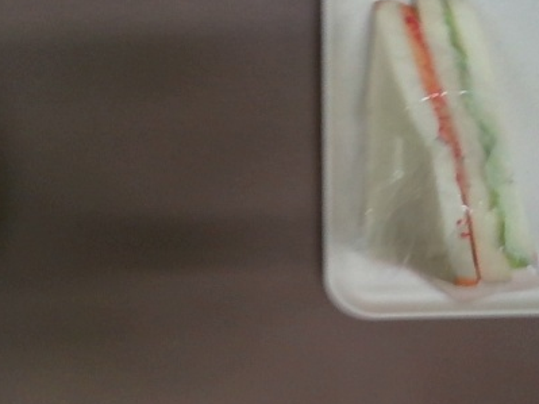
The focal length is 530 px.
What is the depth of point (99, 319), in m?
0.361
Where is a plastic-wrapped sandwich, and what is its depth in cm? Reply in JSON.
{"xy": [446, 218], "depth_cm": 27.7}
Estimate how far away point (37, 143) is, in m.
0.305
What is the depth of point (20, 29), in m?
0.277
